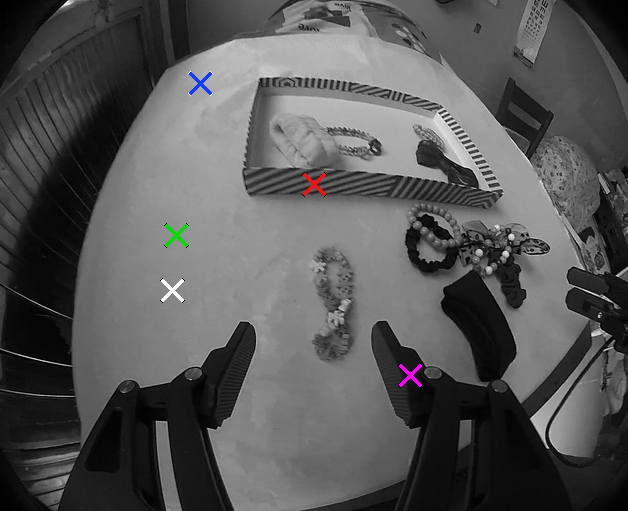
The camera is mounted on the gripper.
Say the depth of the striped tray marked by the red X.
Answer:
It's roughly 224 millimeters from the lens.
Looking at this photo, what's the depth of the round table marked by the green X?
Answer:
Approximately 201 millimeters.
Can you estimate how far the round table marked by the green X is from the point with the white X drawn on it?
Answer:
Around 54 millimeters, point to point.
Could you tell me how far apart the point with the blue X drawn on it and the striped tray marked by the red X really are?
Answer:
It comes to 344 millimeters.
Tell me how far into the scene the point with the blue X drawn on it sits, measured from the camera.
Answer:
Estimated at 316 millimeters.
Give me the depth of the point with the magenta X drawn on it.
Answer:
It's about 75 millimeters away.
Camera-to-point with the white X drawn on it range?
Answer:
Around 180 millimeters.
